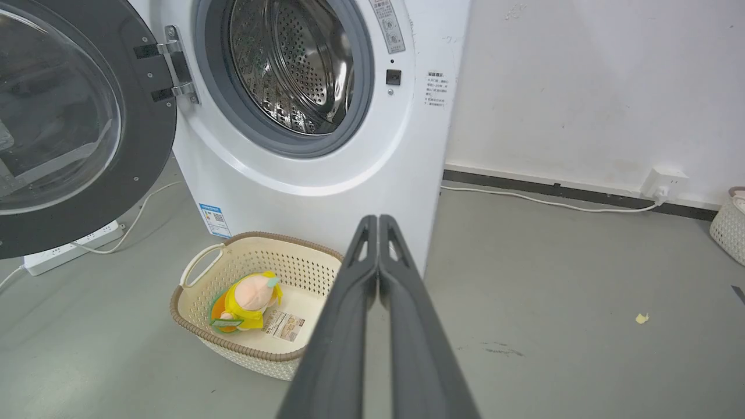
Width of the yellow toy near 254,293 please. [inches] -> Close to 3.8 inches.
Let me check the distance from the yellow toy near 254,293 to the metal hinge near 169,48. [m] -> It's about 0.467 metres.
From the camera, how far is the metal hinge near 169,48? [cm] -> About 50.1 centimetres from the camera.
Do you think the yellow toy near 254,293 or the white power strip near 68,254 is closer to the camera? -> Going with the yellow toy.
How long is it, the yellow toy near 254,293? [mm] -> Somewhere around 142 millimetres.
